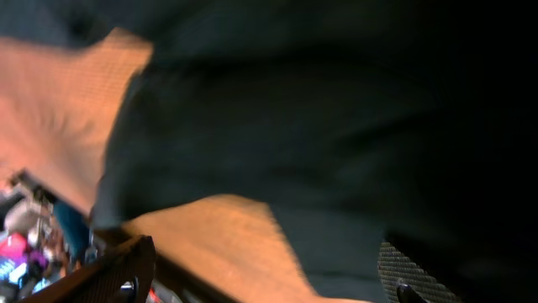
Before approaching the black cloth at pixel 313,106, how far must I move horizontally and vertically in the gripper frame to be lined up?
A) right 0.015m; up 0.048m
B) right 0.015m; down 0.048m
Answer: A
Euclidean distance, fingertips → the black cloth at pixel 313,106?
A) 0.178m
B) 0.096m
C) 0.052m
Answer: C
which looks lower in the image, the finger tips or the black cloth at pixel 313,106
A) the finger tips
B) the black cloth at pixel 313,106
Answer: A
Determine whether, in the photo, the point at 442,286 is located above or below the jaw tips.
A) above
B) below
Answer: B
